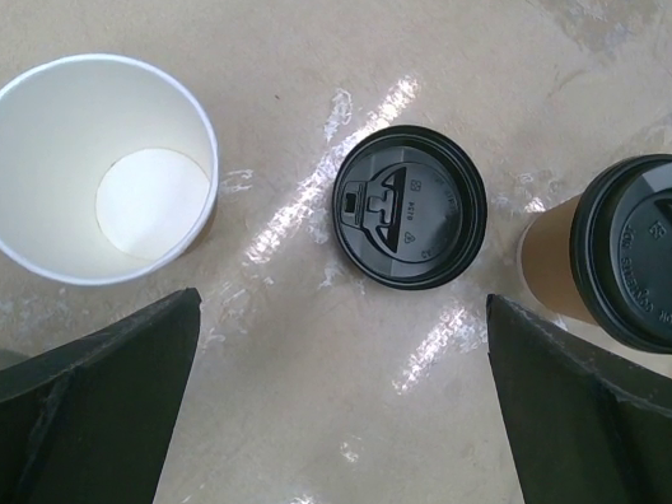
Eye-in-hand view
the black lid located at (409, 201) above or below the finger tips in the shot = above
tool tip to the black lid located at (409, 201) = 14.7 cm
